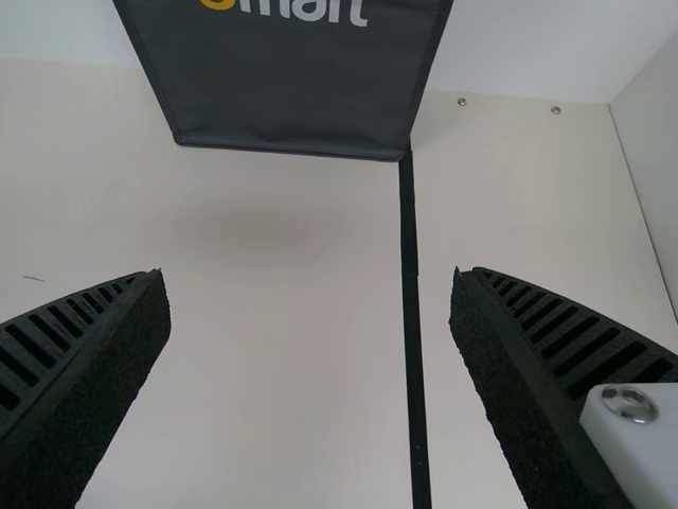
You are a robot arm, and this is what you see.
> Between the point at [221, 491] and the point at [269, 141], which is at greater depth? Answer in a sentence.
In terms of distance to the camera, between the point at [221, 491] and the point at [269, 141] the larger belongs to the point at [269, 141].
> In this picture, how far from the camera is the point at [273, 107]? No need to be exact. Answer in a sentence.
From the viewpoint of this photo, the point at [273, 107] is 47 centimeters away.
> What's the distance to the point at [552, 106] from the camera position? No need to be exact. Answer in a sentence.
The depth of the point at [552, 106] is 61 centimeters.
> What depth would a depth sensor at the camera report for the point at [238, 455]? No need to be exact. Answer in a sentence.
Relative to the camera, the point at [238, 455] sits at a depth of 38 centimeters.
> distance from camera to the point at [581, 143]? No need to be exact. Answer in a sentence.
The distance between the lens and the point at [581, 143] is 58 centimeters.
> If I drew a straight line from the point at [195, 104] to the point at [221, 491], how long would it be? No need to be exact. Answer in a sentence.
In the real scene, the point at [195, 104] and the point at [221, 491] are separated by 40 centimeters, point to point.
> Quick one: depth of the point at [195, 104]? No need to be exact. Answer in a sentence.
The range from the camera to the point at [195, 104] is 47 centimeters.
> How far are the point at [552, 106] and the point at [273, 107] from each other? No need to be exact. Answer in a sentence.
Measured in 3D, the distance from the point at [552, 106] to the point at [273, 107] is 41 centimeters.
